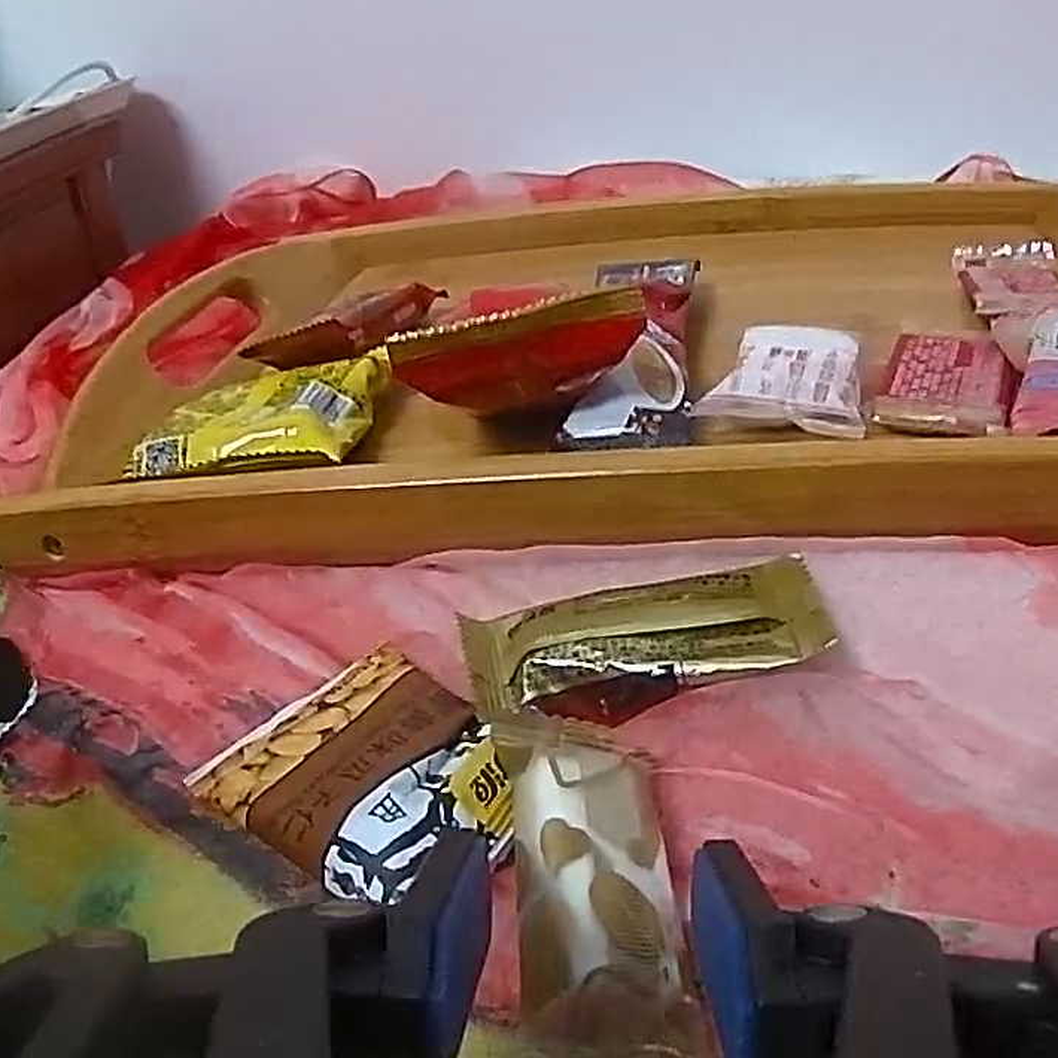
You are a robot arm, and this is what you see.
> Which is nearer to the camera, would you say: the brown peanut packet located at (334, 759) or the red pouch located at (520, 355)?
brown peanut packet
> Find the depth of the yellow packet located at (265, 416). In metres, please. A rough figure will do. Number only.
0.31
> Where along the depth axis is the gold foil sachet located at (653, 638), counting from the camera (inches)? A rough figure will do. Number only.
9
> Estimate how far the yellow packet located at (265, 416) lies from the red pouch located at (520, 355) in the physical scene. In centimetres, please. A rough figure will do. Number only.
8
